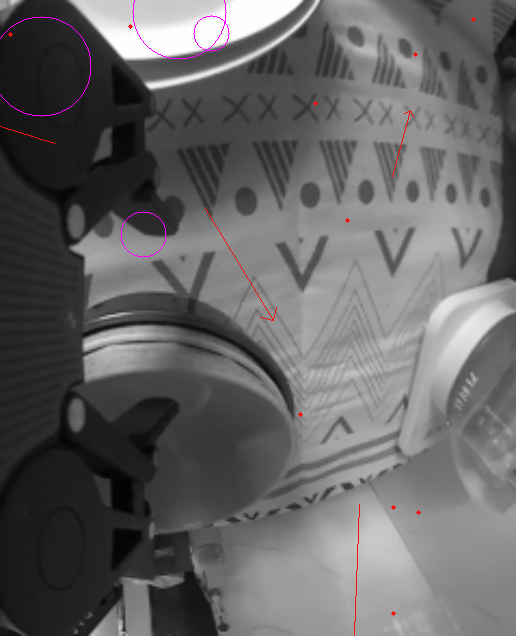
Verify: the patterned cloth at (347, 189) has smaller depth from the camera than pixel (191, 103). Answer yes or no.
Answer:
No.
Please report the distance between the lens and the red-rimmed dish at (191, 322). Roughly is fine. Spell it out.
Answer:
Six inches.
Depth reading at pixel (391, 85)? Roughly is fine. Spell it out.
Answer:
Seven inches.
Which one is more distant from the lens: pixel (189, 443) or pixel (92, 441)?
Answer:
Pixel (189, 443).
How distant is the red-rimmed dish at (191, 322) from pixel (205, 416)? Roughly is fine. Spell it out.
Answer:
Three inches.
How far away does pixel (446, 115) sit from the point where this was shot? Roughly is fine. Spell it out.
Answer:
Eight inches.
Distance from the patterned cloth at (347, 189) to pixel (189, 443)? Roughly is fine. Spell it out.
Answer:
Eight inches.
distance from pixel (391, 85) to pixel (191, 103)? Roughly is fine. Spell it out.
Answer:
Six inches.
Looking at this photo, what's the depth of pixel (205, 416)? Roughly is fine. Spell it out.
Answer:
Eight inches.
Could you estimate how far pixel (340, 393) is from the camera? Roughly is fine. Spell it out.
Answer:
Twelve inches.
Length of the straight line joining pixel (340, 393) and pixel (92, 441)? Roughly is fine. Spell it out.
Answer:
Eleven inches.
